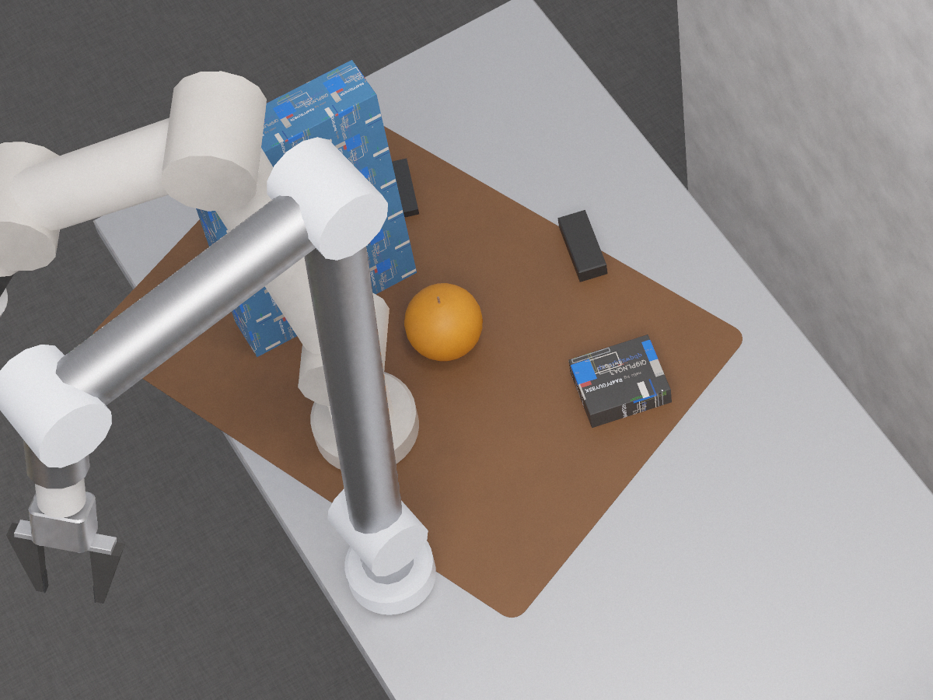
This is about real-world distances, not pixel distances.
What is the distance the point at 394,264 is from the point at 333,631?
950 millimetres

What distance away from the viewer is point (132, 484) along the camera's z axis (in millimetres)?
3685

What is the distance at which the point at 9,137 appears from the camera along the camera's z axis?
404.9 centimetres

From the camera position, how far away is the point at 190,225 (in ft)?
9.244

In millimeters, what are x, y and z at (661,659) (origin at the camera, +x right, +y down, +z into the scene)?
(192, 304, 2480)

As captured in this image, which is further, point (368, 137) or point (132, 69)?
point (132, 69)

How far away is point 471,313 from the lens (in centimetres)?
264.0

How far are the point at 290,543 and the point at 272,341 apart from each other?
94.3 cm

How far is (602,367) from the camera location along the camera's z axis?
2.628 metres

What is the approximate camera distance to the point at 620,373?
8.603 feet

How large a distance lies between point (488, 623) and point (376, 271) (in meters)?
0.421

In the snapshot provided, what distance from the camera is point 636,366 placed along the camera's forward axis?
262.5cm

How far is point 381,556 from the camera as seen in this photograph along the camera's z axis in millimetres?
2430

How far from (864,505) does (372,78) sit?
0.778 metres

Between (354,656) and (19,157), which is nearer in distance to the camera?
(19,157)

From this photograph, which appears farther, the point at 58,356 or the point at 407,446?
the point at 407,446

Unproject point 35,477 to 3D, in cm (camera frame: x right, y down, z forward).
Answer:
(-35.2, 10.4, 205.9)
